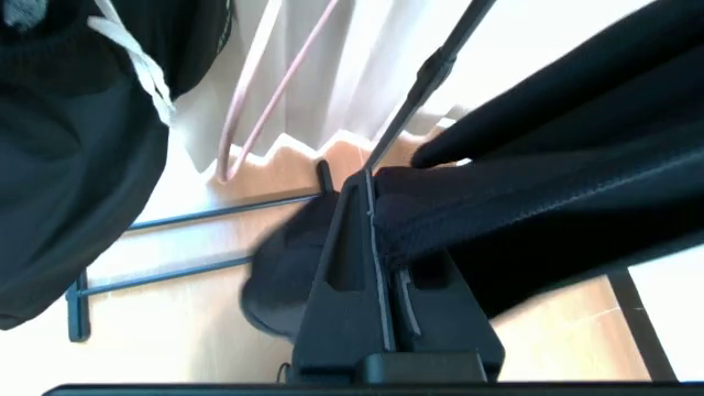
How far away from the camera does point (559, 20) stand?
2.647ft

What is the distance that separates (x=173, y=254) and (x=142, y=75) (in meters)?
0.904

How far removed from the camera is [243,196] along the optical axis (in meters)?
1.163

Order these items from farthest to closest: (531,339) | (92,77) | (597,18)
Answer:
(531,339), (597,18), (92,77)

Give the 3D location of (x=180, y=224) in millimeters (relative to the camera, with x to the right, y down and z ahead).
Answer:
(-510, 84, 1099)

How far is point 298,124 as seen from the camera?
1.109m

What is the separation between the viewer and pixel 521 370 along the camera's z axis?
3.835 ft

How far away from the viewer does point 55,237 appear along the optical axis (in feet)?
1.038

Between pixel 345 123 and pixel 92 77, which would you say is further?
pixel 345 123

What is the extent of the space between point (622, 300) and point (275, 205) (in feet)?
4.180

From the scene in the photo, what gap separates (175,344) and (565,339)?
4.123ft

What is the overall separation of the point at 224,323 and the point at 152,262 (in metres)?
0.279

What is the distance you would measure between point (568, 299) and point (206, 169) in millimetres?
1333

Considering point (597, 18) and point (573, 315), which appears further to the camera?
point (573, 315)

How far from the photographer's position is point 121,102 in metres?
0.367

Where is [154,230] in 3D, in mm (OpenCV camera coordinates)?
(-581, 99, 1079)

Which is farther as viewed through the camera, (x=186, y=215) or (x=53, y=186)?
(x=186, y=215)

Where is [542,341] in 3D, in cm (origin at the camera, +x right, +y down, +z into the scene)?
(66.3, 49.1, 121.3)

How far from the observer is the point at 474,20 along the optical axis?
13.65 inches

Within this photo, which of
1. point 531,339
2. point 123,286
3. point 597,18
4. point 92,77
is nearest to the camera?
point 92,77

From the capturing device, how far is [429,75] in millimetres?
436

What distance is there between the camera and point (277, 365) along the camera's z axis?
1.034 m

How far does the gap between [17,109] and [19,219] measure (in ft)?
0.280
